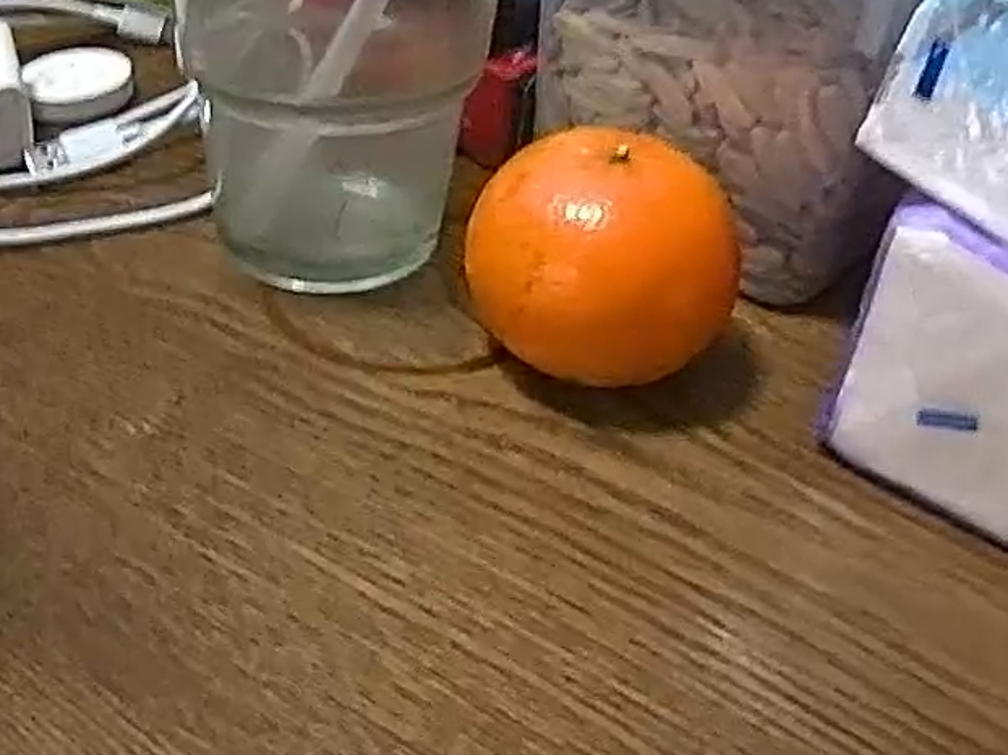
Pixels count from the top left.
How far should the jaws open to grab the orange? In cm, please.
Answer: 6.2 centimeters.
